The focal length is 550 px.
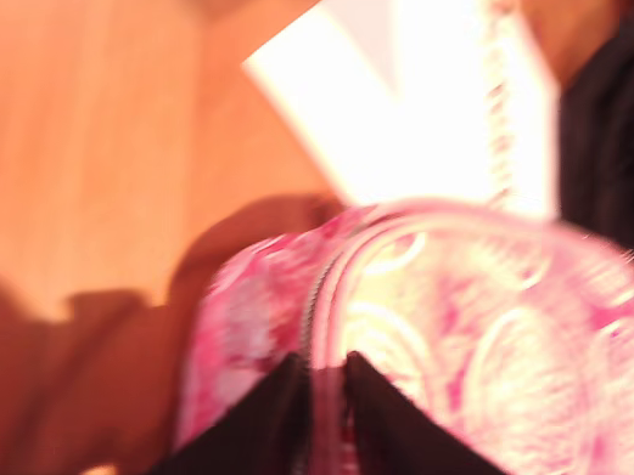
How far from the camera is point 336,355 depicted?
0.373 feet

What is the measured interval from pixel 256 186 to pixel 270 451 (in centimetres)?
14.0

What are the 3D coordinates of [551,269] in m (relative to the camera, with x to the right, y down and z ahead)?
(0.077, 0.010, 0.181)

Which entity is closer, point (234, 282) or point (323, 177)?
point (234, 282)

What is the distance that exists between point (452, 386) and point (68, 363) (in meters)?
0.113

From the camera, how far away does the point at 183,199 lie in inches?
7.76

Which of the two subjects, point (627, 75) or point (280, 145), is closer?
point (280, 145)

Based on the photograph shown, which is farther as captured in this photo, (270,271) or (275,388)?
(270,271)

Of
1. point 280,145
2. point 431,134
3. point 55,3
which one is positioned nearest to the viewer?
point 55,3

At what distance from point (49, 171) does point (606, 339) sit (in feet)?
0.623

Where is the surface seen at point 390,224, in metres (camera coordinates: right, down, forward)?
(0.020, -0.004, 0.147)

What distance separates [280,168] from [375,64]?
0.084m

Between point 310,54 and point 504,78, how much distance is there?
0.512 ft

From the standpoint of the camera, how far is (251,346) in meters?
0.146

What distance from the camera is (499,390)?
15.6cm

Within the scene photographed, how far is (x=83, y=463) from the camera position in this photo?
0.164 m

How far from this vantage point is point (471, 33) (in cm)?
33.0

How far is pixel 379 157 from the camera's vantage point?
0.866ft

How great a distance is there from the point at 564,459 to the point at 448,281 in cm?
6.5

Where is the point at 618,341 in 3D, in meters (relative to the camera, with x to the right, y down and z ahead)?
(0.105, 0.036, 0.191)

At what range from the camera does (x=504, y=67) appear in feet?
1.141

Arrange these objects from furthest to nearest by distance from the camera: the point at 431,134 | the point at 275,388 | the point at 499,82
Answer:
the point at 499,82 → the point at 431,134 → the point at 275,388

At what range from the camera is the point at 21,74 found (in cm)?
17.0
